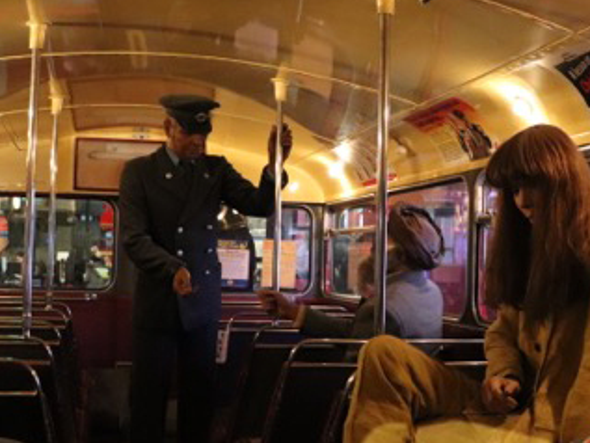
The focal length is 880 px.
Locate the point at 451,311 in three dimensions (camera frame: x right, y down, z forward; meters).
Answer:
(1.16, 0.67, 6.44)

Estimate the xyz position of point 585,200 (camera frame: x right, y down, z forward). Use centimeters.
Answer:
(85, -6, 253)

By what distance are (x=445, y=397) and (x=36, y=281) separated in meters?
6.53

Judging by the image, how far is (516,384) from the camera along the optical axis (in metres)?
2.60

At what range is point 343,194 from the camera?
28.7 feet

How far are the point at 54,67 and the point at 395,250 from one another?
3155 millimetres

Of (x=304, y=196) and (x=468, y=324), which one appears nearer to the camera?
(x=468, y=324)

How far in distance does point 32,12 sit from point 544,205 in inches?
126

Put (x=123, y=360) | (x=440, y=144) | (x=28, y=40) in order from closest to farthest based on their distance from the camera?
(x=28, y=40) < (x=440, y=144) < (x=123, y=360)

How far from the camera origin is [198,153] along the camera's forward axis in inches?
166

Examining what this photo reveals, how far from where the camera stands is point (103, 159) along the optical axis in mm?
8416

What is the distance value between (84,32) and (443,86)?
7.16ft

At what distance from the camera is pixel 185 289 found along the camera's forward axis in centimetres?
382

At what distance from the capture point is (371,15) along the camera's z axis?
439 centimetres

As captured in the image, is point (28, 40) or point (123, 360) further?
point (123, 360)

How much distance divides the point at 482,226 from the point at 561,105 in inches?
53.3

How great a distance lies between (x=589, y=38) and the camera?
406 centimetres

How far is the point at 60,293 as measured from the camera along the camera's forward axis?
843 centimetres

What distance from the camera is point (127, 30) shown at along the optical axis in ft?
16.9

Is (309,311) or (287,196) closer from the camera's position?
(309,311)

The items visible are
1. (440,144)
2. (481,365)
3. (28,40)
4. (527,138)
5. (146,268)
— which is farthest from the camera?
(440,144)

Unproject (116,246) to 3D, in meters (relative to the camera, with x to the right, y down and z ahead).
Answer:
(-1.73, 0.24, 8.64)

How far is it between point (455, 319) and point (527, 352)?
3.62 metres
